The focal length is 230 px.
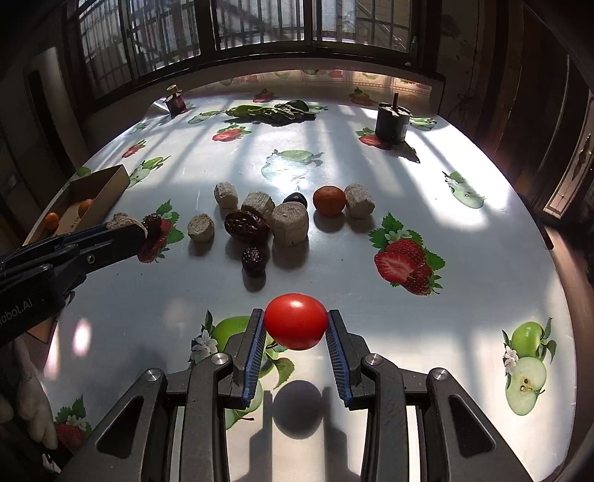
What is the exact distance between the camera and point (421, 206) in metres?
0.231

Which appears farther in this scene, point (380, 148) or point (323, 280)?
point (380, 148)

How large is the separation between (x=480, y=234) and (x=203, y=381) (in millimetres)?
294

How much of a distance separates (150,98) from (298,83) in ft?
4.076

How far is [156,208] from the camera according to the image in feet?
0.813

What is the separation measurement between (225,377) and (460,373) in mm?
167

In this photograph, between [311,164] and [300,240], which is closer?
[300,240]

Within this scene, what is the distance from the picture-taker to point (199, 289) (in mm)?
180

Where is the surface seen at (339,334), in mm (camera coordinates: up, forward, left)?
(-34, 93, -20)

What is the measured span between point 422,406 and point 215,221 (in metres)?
0.230

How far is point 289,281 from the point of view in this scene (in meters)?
0.182

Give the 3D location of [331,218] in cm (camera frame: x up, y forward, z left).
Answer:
(3.7, 22.1, -3.8)

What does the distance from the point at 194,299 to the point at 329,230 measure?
5.34 inches

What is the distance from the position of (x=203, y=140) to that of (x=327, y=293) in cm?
36.0

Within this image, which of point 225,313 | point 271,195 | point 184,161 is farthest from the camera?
point 184,161

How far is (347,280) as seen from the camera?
7.07 inches

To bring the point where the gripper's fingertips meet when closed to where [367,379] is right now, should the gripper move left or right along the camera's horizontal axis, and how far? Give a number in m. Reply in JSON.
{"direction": "right", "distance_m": 0.025}

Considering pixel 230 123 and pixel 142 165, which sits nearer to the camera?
pixel 142 165

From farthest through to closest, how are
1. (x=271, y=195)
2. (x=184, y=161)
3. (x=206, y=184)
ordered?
(x=184, y=161) > (x=206, y=184) > (x=271, y=195)

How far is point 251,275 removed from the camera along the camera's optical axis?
0.182 metres

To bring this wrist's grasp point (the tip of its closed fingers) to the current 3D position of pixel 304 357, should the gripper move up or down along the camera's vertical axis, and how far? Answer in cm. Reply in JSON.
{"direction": "down", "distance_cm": 3.3}

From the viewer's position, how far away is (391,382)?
0.206 ft

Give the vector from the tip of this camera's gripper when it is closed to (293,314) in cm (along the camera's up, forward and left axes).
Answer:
(0.9, -2.6, 0.1)

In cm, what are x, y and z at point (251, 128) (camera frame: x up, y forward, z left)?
(24.0, 37.5, 8.0)

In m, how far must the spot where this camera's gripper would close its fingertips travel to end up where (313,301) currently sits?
0.025

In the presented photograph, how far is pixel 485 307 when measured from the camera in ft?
0.495

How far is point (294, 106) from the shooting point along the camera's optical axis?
39.3 cm
